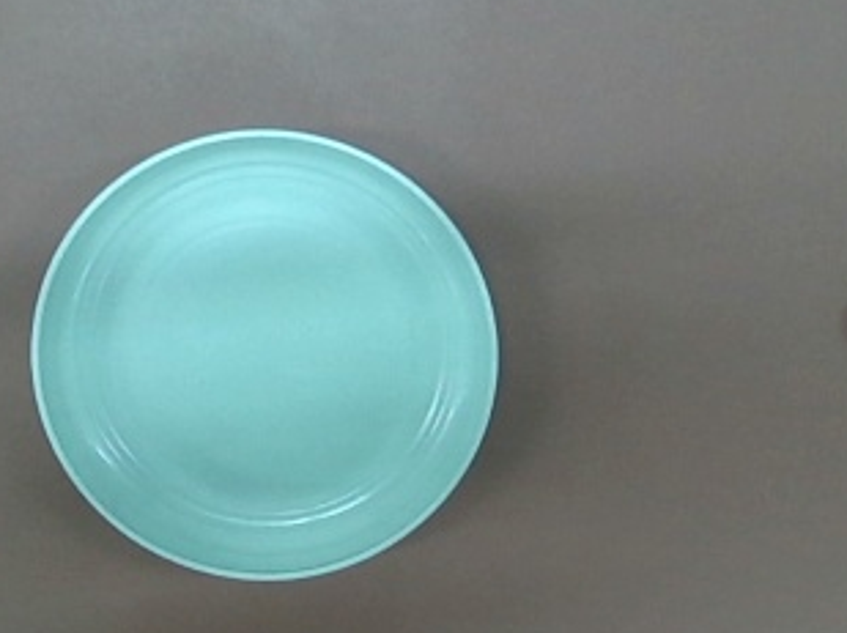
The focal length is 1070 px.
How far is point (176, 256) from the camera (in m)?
0.458
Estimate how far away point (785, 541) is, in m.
0.506
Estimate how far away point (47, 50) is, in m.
0.440
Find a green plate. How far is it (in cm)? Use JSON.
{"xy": [264, 354], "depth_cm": 47.1}
